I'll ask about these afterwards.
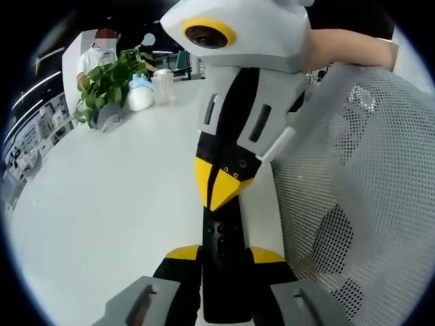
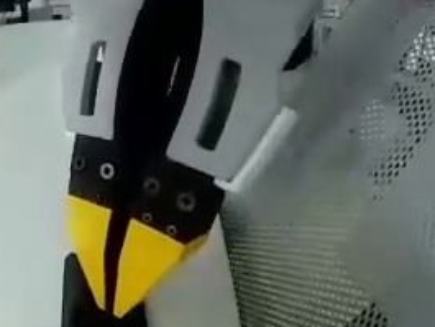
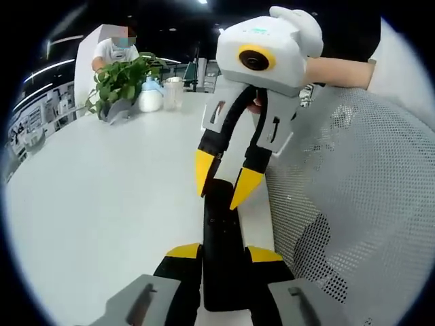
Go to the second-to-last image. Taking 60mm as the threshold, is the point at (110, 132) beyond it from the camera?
yes
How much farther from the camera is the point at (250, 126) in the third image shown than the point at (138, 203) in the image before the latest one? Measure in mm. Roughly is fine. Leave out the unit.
357
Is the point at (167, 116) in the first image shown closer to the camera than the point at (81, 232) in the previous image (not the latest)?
no
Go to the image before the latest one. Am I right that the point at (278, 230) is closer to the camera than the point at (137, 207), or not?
no
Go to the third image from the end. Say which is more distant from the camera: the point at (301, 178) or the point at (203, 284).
point at (301, 178)
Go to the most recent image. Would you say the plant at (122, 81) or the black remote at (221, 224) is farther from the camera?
plant
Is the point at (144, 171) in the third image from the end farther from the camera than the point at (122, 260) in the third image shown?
yes
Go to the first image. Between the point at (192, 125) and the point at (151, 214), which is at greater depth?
point at (192, 125)
